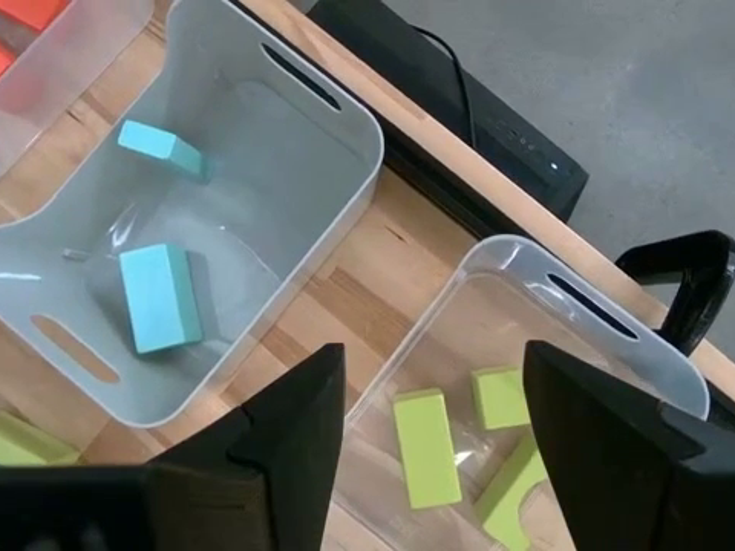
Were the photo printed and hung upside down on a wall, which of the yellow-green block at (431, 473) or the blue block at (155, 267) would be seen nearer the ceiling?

the yellow-green block

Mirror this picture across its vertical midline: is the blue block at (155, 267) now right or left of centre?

right

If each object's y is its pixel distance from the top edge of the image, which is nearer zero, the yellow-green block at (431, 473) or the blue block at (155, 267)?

the blue block

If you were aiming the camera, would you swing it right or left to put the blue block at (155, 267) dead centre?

left

